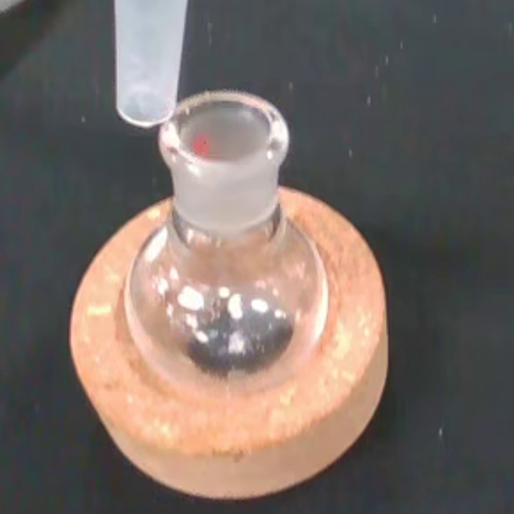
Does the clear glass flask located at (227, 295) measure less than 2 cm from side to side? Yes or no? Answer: no
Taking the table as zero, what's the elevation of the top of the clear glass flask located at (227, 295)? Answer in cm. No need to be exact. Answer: 9 cm
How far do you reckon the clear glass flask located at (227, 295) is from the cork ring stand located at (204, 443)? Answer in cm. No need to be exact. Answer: 3 cm
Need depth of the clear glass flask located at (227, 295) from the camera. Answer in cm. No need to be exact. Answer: 25 cm
